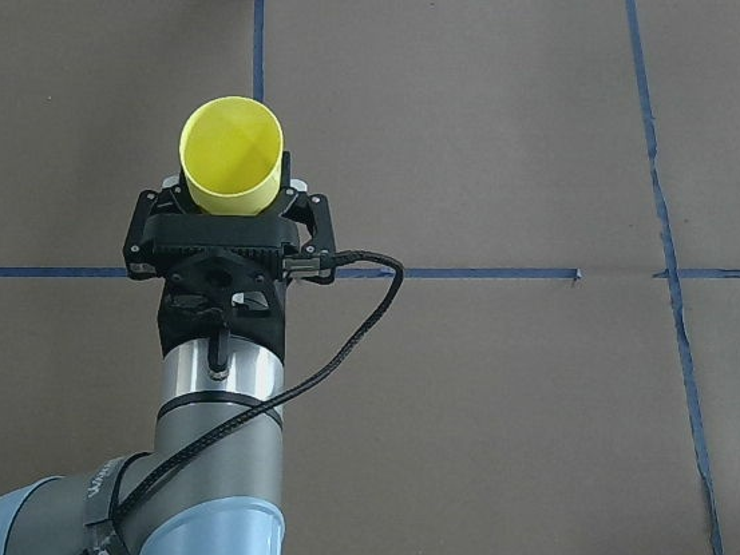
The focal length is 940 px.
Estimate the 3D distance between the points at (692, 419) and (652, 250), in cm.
17.2
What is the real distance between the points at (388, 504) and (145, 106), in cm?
48.0
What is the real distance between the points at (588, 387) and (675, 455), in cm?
9.5
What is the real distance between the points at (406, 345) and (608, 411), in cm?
19.2
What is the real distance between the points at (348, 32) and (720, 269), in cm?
44.9
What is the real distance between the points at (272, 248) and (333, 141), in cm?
47.5
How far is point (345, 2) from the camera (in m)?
1.018
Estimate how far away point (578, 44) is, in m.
0.992
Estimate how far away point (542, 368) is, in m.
0.864
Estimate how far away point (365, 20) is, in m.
1.006
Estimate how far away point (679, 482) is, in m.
0.827
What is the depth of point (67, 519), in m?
0.534
